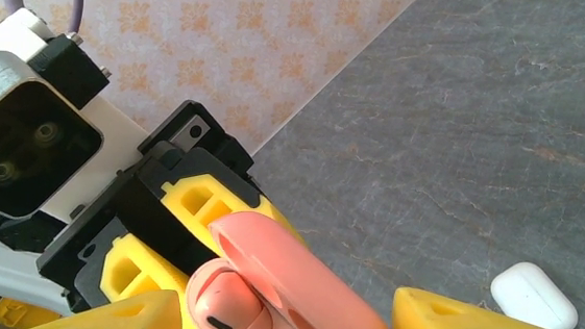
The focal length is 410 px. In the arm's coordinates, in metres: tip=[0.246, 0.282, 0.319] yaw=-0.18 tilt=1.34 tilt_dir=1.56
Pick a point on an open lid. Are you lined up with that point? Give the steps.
Open lid: at (311, 288)
Where the gripper would land, going straight down: (285, 307)
Gap right in the picture ≈ 0.008 m
Gap up in the picture ≈ 0.002 m
Picture right, in the arm's axes = (cos(yaw), sin(yaw)) = (cos(-0.18), sin(-0.18)) = (0.984, -0.179)
Picture up, in the arm's axes = (-sin(yaw), cos(yaw)) = (0.179, 0.984)
Move = gap right * picture right + gap up * picture up = 0.008 * (0.984, -0.179) + 0.002 * (0.179, 0.984) = (0.008, 0.001) m
Target = tip + move = (0.246, 0.282) + (0.008, 0.001) = (0.254, 0.283) m
Length of the move = sqrt(0.008^2 + 0.001^2) = 0.008 m
Lined up (within 0.02 m)? 0.008 < 0.02, so yes
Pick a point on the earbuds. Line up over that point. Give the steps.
Earbuds: at (229, 309)
Where the gripper would land, going straight down: (285, 307)
Gap right in the picture ≈ -0.017 m
Gap up in the picture ≈ 0.006 m
Picture right, in the arm's axes = (cos(yaw), sin(yaw)) = (cos(-0.18), sin(-0.18)) = (0.984, -0.179)
Picture up, in the arm's axes = (-sin(yaw), cos(yaw)) = (0.179, 0.984)
Move = gap right * picture right + gap up * picture up = -0.017 * (0.984, -0.179) + 0.006 * (0.179, 0.984) = (-0.016, 0.009) m
Target = tip + move = (0.246, 0.282) + (-0.016, 0.009) = (0.230, 0.291) m
Length of the move = sqrt((-0.016)^2 + 0.009^2) = 0.018 m
Lined up already (within 0.02 m)? 0.018 < 0.02, so yes
